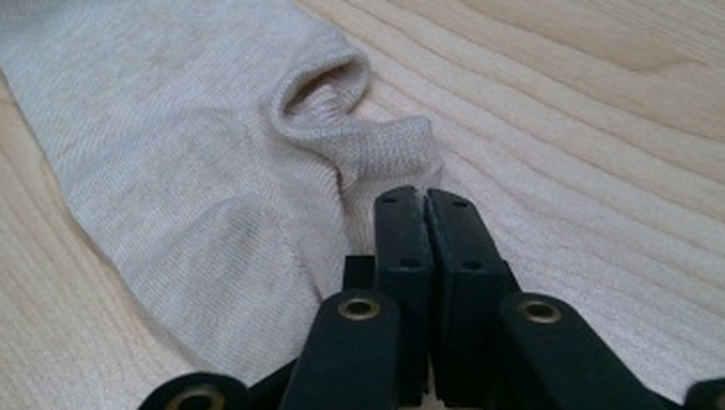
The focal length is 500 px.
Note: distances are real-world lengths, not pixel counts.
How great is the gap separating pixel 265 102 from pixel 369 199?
3.8 centimetres

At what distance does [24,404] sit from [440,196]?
3.80 inches

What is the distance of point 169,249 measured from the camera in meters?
0.098

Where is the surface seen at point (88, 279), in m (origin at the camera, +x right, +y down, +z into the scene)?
(-0.063, 0.017, 0.117)

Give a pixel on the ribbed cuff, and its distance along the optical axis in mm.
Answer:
(383, 146), 104 mm

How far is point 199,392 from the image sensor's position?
5.9 cm

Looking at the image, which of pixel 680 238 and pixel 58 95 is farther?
pixel 58 95

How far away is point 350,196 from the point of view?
0.338 ft

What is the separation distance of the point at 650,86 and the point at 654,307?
6.2 centimetres

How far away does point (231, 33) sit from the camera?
0.139m

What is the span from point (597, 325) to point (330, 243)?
0.191ft

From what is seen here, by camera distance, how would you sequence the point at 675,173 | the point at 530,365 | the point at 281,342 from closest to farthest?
the point at 530,365 < the point at 281,342 < the point at 675,173

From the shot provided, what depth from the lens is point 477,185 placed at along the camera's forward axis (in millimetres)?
120

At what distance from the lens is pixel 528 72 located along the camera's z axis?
13.6 cm

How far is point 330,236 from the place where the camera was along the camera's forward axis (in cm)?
9.7

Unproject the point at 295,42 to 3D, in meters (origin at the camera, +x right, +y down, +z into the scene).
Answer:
(-0.018, -0.043, 0.134)

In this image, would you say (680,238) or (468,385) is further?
(680,238)

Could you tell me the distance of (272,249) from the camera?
96mm
